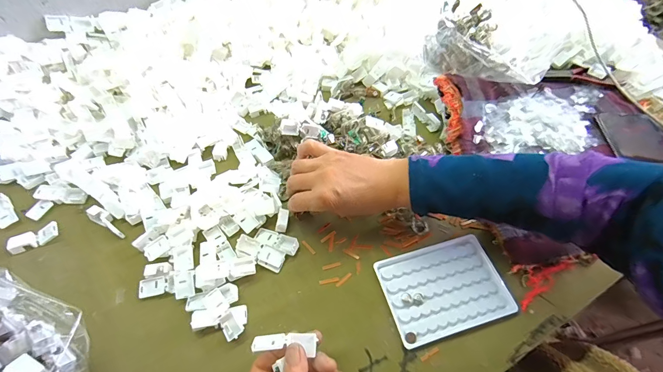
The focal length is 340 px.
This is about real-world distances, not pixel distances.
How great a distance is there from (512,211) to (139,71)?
514mm

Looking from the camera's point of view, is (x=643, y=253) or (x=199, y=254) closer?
(x=643, y=253)

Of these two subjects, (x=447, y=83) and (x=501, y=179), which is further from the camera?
(x=447, y=83)

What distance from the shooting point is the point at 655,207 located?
0.26 meters

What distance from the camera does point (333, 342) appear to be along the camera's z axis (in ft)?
1.12

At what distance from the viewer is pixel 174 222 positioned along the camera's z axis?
1.303 feet

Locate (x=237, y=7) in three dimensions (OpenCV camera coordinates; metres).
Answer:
(-0.154, -0.292, 0.546)

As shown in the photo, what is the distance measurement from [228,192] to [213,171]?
2.01 inches

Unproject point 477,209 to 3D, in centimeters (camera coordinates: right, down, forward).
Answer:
(14.2, 2.3, 32.7)

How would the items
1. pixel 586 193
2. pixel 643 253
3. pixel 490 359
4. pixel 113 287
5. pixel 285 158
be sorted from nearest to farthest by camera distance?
pixel 643 253 → pixel 586 193 → pixel 490 359 → pixel 113 287 → pixel 285 158

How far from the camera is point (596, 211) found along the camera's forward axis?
285 mm

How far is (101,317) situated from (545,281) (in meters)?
0.48

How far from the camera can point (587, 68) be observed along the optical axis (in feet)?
1.81

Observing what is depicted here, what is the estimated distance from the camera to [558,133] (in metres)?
0.47

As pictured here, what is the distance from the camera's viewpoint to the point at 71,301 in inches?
13.99

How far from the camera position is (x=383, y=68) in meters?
0.54

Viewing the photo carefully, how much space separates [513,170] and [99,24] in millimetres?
590

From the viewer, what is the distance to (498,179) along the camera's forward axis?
0.32 metres

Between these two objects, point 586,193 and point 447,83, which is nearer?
point 586,193

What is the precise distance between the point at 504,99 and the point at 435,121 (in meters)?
0.11

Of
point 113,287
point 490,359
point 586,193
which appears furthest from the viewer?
point 113,287

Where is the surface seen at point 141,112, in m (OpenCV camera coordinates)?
(-0.272, -0.106, 0.481)

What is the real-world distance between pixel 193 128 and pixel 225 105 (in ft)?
0.21
